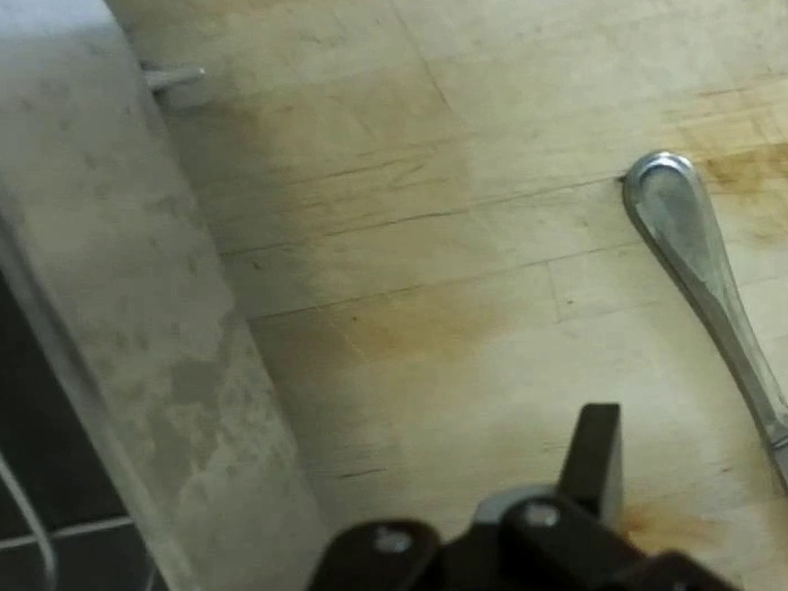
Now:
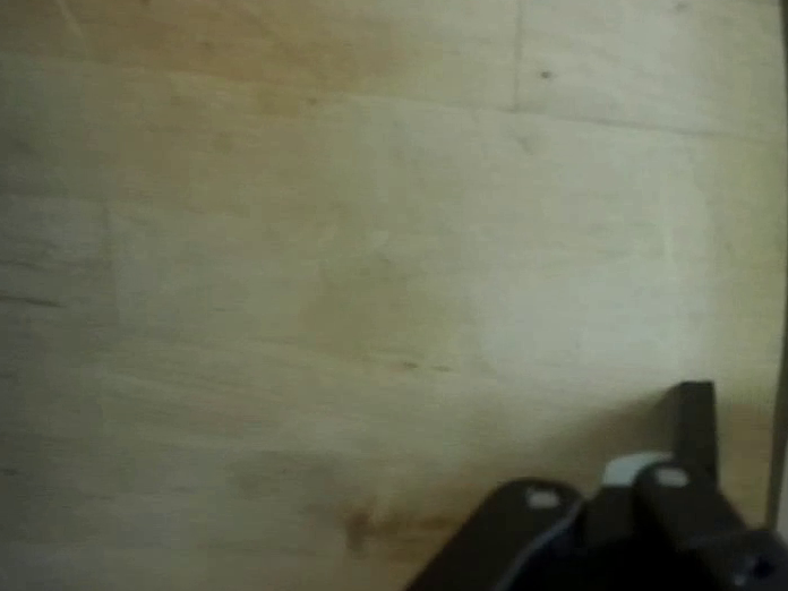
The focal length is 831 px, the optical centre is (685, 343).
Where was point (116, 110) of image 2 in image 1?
[385, 379]
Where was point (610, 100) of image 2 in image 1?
[603, 303]
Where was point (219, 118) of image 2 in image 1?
[430, 368]
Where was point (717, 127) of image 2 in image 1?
[658, 298]
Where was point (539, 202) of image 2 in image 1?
[585, 357]
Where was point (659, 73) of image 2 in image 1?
[622, 284]
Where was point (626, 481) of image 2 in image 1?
on the gripper
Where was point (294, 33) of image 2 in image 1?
[452, 322]
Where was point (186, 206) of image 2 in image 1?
[426, 410]
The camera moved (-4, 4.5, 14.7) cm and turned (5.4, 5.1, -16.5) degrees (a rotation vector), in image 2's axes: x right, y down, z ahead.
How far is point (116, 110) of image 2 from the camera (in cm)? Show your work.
Same point in image 1: (385, 379)
Lens distortion: small
Corrected for the turn = (385, 379) rotated by (-5.4, -5.1, 16.5) degrees = (289, 358)
Shift in y = 358 - 110 = 248 px
Pixels from centre = 358 - 343 = 15 px
Depth = (focal length * move down - pixels from centre * move ahead) / shift = (831 * 4.5 - 15 * 14.7) / 248 = (3739.5 - 220.5) / 248 = 3519 / 248 = 14.2 cm
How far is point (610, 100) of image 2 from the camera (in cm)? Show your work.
Same point in image 1: (603, 303)
Lens distortion: small
Corrected for the turn = (603, 303) rotated by (-5.4, -5.1, 16.5) degrees = (532, 348)
Shift in y = 348 - 100 = 248 px
Pixels from centre = 348 - 343 = 5 px
Depth = (focal length * move down - pixels from centre * move ahead) / shift = (831 * 4.5 - 5 * 14.7) / 248 = (3739.5 - 73.5) / 248 = 3666 / 248 = 14.8 cm
